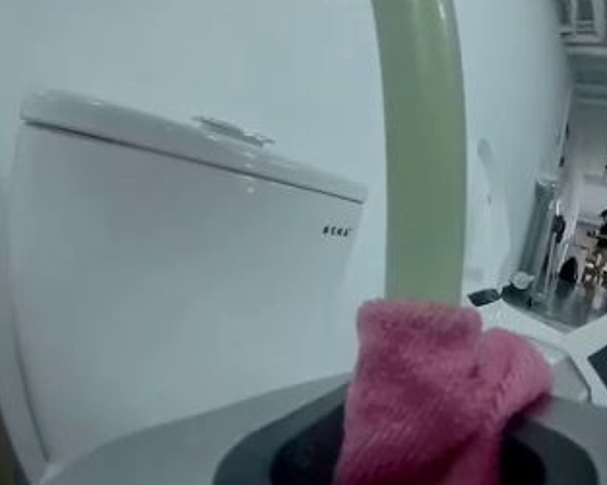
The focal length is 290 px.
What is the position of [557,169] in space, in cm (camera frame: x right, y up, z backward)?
(179.6, 52.6, -154.7)

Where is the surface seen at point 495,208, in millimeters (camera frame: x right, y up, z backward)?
(720, 127, -943)

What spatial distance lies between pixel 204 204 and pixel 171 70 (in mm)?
271

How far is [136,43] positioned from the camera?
0.352 m

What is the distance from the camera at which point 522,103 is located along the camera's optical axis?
1.179 metres

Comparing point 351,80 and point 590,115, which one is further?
point 590,115

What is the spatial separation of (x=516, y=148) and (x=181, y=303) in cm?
169.7

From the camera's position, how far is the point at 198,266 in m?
0.277

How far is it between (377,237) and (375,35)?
49.5cm

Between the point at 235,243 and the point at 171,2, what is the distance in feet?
1.219

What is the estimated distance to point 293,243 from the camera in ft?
1.081

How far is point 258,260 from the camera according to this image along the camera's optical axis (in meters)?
0.311

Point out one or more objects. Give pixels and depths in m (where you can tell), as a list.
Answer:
- toilet brush [419,82]
- white toilet tank [183,276]: 0.272 m
- pink cloth [431,441]

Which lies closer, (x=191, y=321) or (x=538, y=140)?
(x=191, y=321)

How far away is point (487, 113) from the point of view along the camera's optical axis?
3.142 feet

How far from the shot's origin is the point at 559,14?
131.1cm

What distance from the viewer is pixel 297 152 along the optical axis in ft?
1.791

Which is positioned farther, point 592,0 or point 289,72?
point 592,0
